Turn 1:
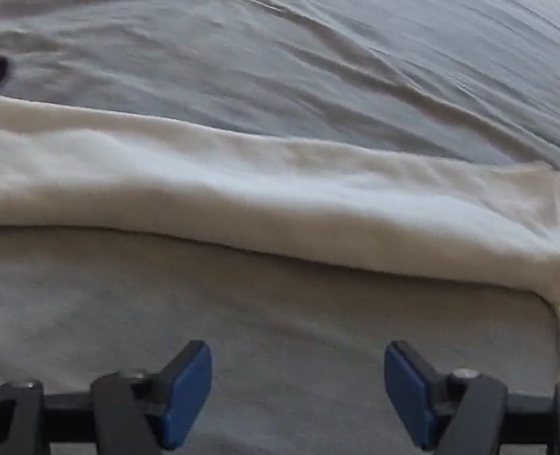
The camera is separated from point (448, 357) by 22.2 centimeters.
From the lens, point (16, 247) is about 19.3 centimeters away.
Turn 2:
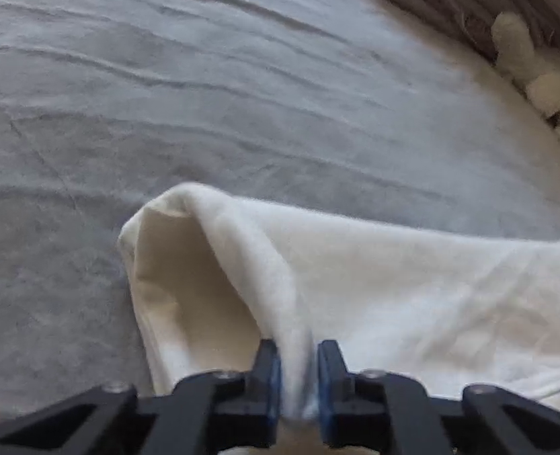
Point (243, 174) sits 29.3 centimeters from the camera.
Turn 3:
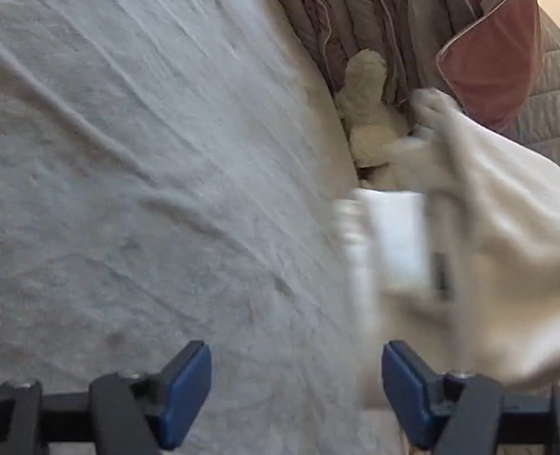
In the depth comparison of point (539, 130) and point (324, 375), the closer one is point (324, 375).
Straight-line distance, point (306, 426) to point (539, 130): 107.8 centimeters.
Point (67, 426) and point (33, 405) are 1.0 centimeters apart.
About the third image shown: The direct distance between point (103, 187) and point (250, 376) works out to 14.5 centimeters.
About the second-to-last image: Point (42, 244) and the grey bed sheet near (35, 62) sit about 14.1 centimeters from each other.
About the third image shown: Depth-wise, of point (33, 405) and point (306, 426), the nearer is point (33, 405).
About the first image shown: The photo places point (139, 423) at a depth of 7.9 centimeters.
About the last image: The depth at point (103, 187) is 22.7 centimeters.
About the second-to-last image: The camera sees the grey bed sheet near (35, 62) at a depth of 27.1 centimeters.
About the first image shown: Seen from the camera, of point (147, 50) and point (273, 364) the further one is point (147, 50).
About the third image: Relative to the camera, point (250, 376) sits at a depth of 29.6 centimeters.
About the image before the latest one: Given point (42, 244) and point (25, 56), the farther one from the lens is point (25, 56).
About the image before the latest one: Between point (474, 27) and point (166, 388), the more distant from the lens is point (474, 27).
